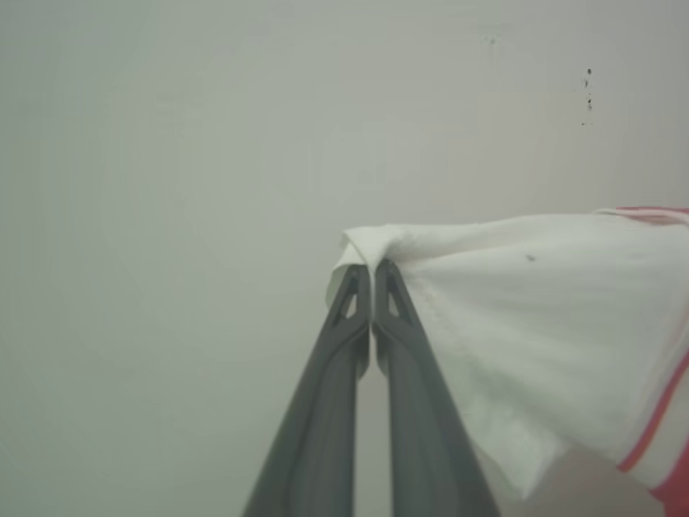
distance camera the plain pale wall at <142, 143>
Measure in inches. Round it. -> 17 in.
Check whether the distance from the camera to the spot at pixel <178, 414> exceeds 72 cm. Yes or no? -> No.
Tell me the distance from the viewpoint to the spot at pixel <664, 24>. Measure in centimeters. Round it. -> 40 cm.
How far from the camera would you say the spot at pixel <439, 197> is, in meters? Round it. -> 0.46 m.
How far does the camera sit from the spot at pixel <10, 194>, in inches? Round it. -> 18 in.
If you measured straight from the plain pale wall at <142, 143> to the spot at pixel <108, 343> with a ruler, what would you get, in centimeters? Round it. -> 26 cm.
